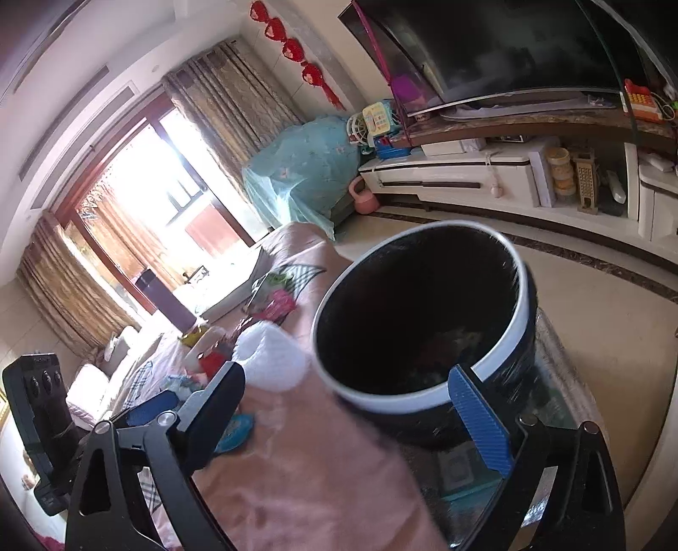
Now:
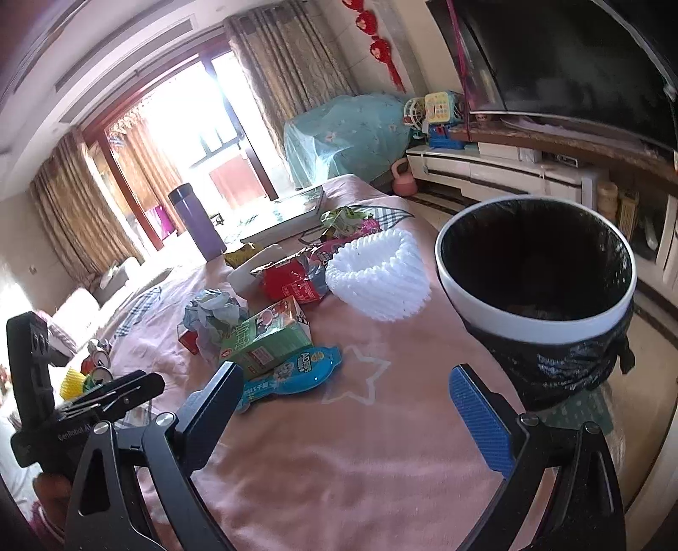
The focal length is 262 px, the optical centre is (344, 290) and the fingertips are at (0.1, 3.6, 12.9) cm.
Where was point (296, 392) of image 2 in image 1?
[227, 450]
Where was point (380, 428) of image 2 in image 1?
[272, 476]
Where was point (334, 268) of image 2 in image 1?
[237, 354]
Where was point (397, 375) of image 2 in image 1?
[285, 436]
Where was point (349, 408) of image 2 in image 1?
[256, 461]
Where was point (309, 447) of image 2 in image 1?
[236, 489]
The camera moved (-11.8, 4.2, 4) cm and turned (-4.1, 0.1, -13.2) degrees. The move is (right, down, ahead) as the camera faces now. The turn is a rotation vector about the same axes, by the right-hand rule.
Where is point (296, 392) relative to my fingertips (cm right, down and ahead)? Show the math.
Same point in image 1: (227, 450)
Lens distortion: too large to triangulate
Estimated depth ≈ 18.4 cm
Right of the camera ≈ -3.6 cm
Down from the camera ≈ 7.7 cm
Offset = (right, down, depth) - fingertips = (-3.6, 7.7, 18.4) - (0.1, 3.6, 12.9) = (-3.7, 4.1, 5.5) cm
Would the fingertips close on that exact spot? no
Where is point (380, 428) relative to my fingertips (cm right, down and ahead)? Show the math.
Same point in image 1: (272, 476)
Lens distortion: too large to triangulate
Estimated depth ≈ 14.7 cm
Right of the camera ≈ 2.3 cm
Down from the camera ≈ 8.7 cm
Offset = (right, down, depth) - fingertips = (2.3, 8.7, 14.7) - (0.1, 3.6, 12.9) = (2.2, 5.1, 1.8) cm
Would the fingertips close on that exact spot? no
